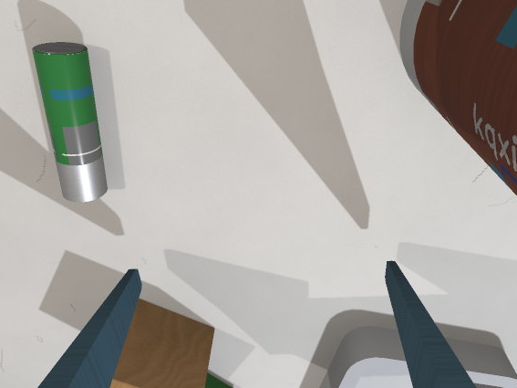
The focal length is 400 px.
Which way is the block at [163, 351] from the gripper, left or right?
left
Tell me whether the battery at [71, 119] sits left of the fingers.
yes
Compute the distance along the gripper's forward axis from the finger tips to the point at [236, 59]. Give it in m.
0.015 m
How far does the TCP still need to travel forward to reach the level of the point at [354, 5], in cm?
1.5 cm
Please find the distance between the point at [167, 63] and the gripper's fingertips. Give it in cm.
8.1 cm
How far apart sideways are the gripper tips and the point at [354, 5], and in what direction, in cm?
right 2.9 cm
